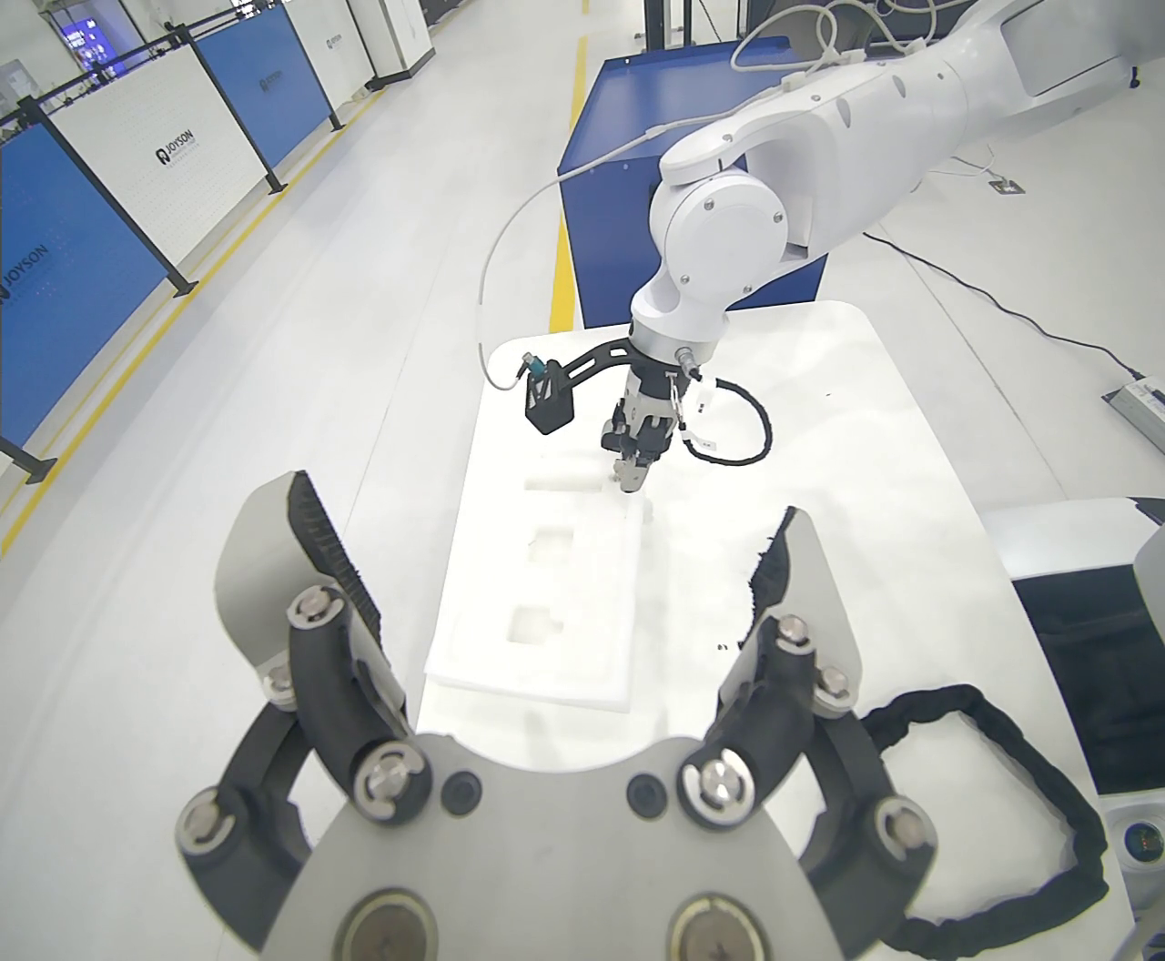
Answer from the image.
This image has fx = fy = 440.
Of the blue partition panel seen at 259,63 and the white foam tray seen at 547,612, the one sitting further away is the blue partition panel.
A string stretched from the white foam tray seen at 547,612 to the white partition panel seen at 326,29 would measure 244.7 inches.
